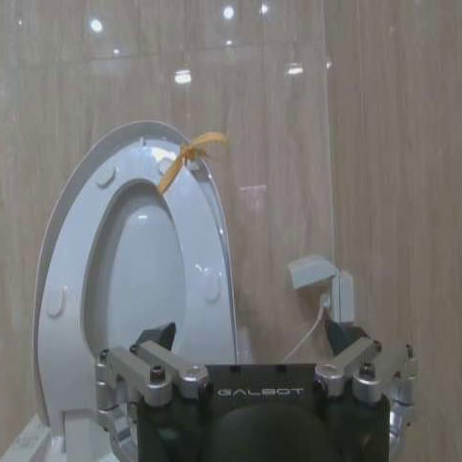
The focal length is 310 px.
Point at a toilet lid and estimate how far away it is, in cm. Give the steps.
Position in the image: (135, 259)
Edge pixels: (37, 282), (229, 266)
Span in pixels = √((229 - 37)² + (282 - 266)²) = 193 px
Actual span ≈ 37.9 cm
Distance from the camera = focal length × actual span / span in pixels = 310 × 37.9 / 193 = 60.9 cm
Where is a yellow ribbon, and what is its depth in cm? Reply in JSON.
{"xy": [192, 149], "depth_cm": 65.1}
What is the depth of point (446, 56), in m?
0.436
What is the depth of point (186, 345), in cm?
58.1
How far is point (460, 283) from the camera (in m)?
0.422
